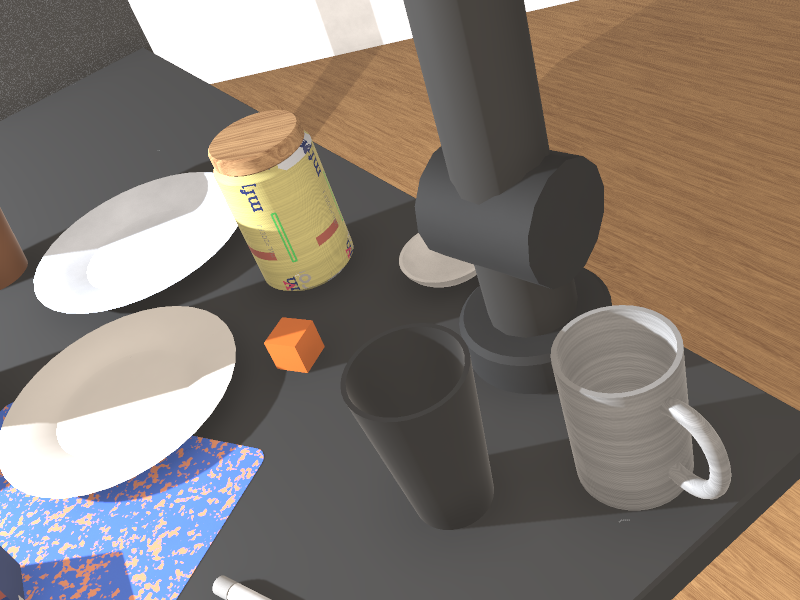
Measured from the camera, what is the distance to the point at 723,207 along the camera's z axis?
196.2cm

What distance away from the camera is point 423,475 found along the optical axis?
0.449m

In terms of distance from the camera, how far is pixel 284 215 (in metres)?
0.658

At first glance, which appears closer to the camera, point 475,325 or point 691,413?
point 691,413

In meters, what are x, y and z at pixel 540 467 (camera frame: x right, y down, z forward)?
(0.086, 0.102, 0.507)

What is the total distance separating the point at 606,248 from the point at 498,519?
1.563m

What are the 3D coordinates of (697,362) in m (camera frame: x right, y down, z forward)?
(0.191, 0.040, 0.535)

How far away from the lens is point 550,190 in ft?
1.524

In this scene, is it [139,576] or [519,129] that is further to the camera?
[139,576]

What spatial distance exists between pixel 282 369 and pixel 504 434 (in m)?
0.195

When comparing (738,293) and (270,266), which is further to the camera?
(738,293)

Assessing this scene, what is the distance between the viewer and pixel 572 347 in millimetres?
463

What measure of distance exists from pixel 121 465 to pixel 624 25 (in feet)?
8.633

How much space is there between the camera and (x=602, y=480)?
46.0cm

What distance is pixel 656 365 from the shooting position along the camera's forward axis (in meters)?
0.469

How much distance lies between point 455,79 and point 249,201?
0.868 ft

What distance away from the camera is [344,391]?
1.448 ft
